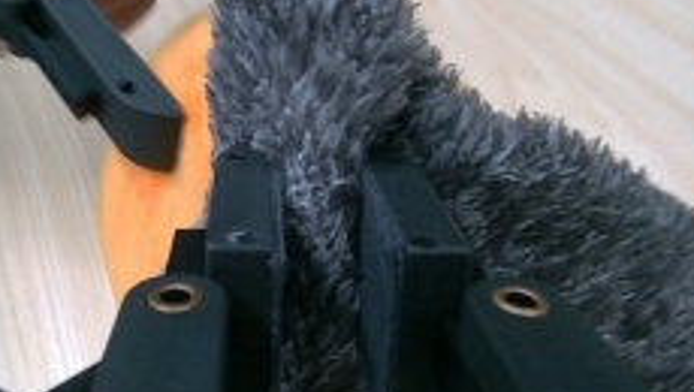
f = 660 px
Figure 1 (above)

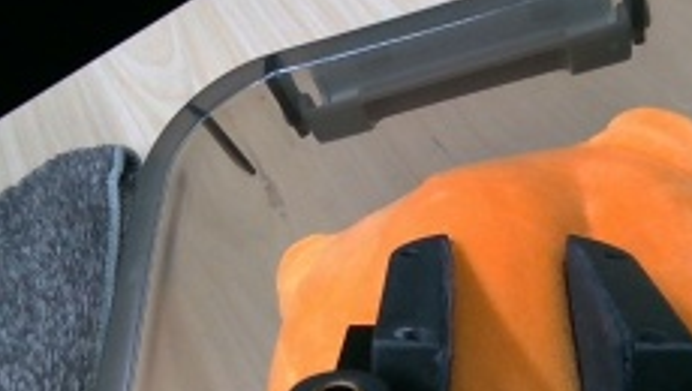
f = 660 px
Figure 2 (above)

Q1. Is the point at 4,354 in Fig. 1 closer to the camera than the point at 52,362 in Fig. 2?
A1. Yes

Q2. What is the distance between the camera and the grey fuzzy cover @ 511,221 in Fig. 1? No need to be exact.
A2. 0.10 meters

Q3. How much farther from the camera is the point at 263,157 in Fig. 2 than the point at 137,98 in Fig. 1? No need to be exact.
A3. 0.07 meters

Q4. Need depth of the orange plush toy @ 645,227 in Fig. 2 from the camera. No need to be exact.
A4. 0.10 meters

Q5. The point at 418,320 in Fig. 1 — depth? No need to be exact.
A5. 0.07 meters

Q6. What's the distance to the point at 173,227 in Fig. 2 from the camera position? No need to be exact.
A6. 0.17 meters

